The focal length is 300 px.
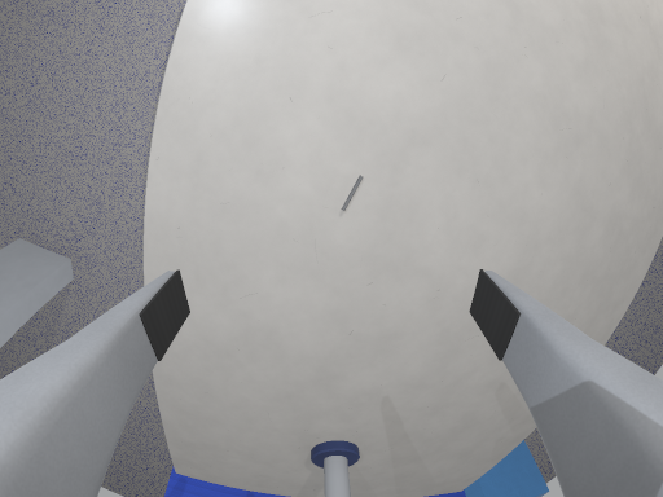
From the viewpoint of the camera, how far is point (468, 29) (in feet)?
0.72

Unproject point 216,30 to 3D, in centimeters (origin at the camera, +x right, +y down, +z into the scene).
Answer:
(-10.6, -20.3, 21.4)

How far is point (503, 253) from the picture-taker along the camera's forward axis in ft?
1.05

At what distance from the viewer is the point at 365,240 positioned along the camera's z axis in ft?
1.00

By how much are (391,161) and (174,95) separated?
0.22 meters

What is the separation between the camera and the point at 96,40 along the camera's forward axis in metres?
0.65

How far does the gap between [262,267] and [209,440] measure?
404 millimetres

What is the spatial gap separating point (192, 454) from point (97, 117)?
1.09 metres

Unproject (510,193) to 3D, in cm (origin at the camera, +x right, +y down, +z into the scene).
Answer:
(20.0, -6.1, 29.1)

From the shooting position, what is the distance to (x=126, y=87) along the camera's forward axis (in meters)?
0.74

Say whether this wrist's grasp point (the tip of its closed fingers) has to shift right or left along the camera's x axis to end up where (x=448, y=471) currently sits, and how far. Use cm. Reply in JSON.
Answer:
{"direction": "right", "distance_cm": 29.5}

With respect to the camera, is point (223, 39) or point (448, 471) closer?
point (223, 39)

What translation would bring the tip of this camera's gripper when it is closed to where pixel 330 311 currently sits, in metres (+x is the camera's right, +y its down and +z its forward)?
(0.000, 0.057, 0.242)

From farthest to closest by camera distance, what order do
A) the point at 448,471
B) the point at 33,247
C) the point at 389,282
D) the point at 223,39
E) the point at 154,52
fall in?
the point at 33,247, the point at 154,52, the point at 448,471, the point at 389,282, the point at 223,39

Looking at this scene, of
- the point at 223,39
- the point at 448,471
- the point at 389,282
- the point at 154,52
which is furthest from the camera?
the point at 154,52

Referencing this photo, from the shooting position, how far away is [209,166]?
0.875 ft

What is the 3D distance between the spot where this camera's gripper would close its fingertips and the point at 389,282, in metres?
0.24

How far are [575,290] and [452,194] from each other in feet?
0.95

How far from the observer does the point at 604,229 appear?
31.6 cm

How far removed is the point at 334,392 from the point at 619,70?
2.045 feet

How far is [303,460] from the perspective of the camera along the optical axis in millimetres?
487

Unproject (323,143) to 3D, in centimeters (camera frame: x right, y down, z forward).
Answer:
(-0.8, -9.7, 26.5)

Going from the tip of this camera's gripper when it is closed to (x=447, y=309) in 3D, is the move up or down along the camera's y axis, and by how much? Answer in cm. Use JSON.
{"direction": "down", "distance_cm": 6.1}

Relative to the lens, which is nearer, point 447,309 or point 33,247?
point 447,309

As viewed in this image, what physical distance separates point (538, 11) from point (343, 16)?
0.23 m

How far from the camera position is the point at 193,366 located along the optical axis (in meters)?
0.37

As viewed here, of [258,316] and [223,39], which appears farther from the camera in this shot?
[258,316]
